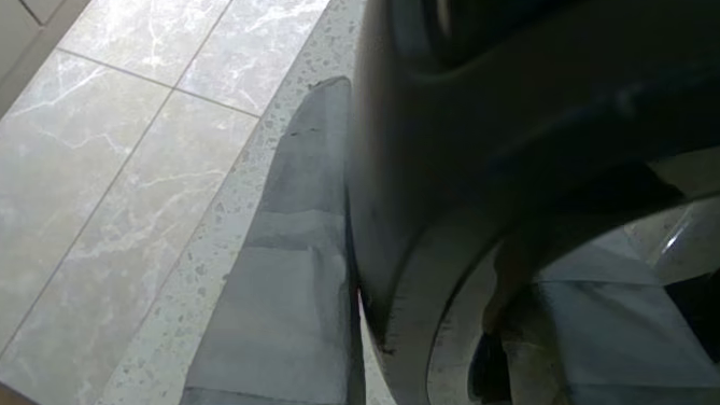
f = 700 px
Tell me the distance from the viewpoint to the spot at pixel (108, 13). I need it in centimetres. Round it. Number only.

146

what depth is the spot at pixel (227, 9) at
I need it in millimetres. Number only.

1423

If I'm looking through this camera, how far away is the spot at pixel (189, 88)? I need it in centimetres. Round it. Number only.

134

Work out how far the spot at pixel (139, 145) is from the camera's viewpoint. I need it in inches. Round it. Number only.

51

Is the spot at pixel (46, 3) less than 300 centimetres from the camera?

Yes

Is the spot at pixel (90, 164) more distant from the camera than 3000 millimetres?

No

